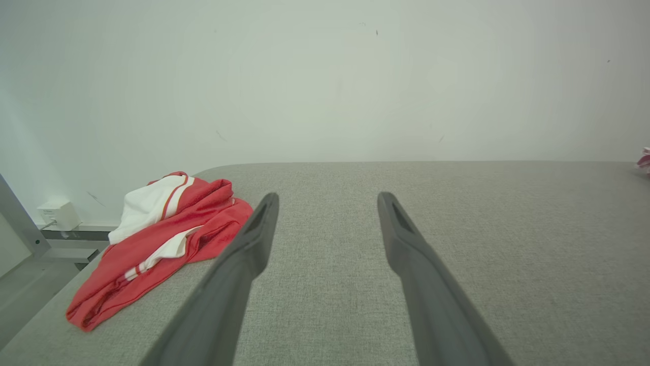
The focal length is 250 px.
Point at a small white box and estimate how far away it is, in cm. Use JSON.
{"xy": [58, 213], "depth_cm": 72.4}
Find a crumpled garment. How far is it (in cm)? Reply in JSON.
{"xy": [162, 239], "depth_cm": 26.9}
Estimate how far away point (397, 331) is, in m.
0.196
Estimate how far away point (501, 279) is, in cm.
22.6
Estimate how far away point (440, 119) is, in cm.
61.2
